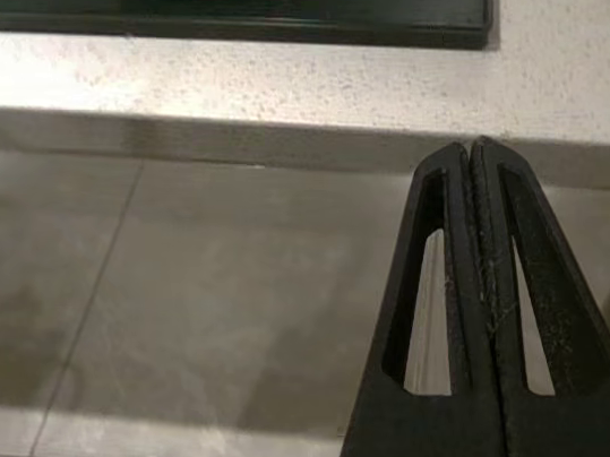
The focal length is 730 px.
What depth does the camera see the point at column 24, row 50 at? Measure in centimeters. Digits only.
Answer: 48.1
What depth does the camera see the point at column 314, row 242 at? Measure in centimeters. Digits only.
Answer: 139.2
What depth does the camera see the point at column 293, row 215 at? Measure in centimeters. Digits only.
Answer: 143.5
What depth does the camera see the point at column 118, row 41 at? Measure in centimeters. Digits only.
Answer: 47.6
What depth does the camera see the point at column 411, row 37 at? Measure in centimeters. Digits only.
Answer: 43.9
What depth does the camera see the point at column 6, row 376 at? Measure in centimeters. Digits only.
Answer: 131.4
